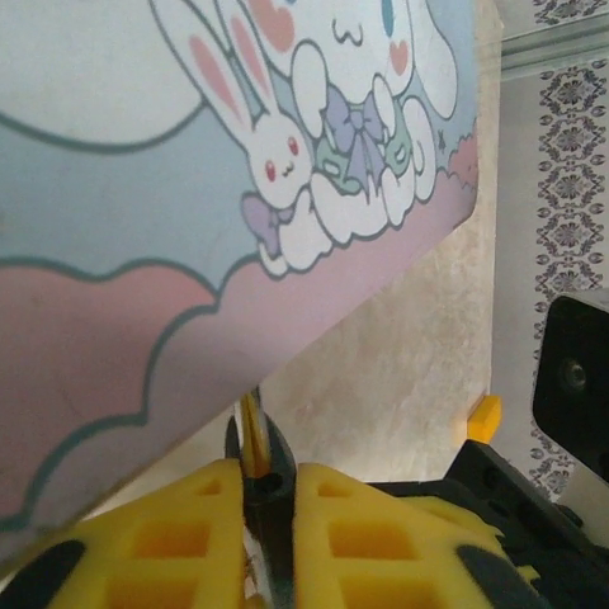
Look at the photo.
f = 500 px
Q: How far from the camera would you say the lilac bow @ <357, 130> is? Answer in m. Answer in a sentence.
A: It's roughly 0.086 m from the lens.
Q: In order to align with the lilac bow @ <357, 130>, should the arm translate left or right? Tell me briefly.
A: Going by the photo, right.
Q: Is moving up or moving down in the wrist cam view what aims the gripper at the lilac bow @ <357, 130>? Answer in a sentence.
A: Move up in the image.
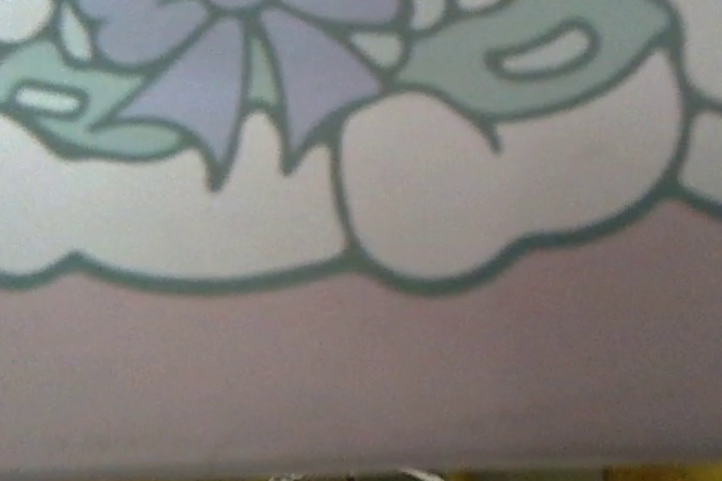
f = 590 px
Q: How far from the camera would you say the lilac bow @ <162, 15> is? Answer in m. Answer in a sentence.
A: It's roughly 0.042 m from the lens.
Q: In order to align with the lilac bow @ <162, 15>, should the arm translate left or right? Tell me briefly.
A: Going by the photo, left.
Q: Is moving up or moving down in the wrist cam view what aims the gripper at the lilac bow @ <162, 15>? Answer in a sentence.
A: Move up in the image.
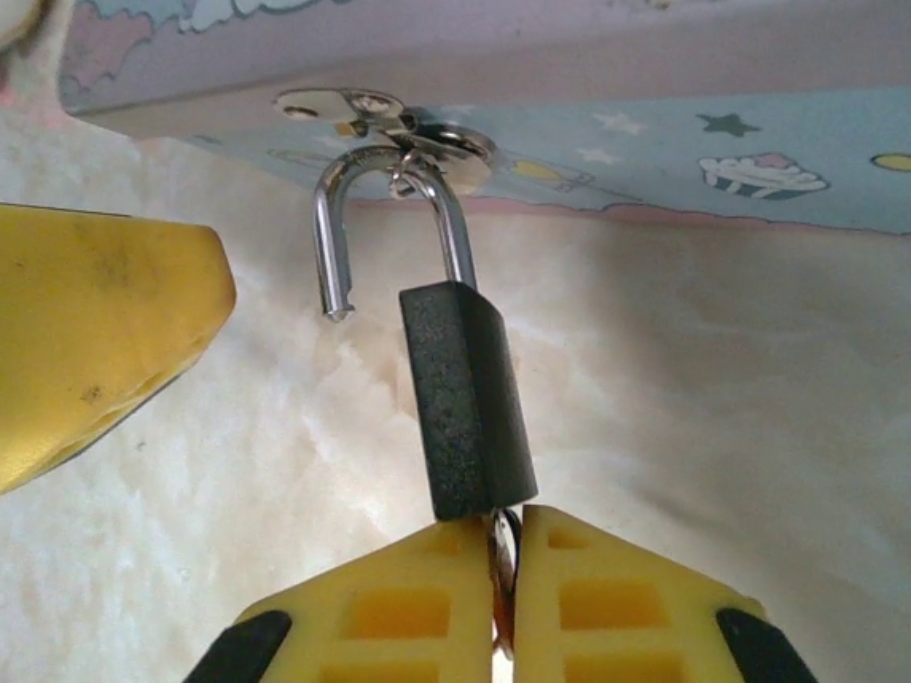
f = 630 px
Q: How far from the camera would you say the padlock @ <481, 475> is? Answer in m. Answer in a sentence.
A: It's roughly 0.074 m from the lens.
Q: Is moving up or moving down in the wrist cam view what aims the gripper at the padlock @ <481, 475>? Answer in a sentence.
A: Move up in the image.
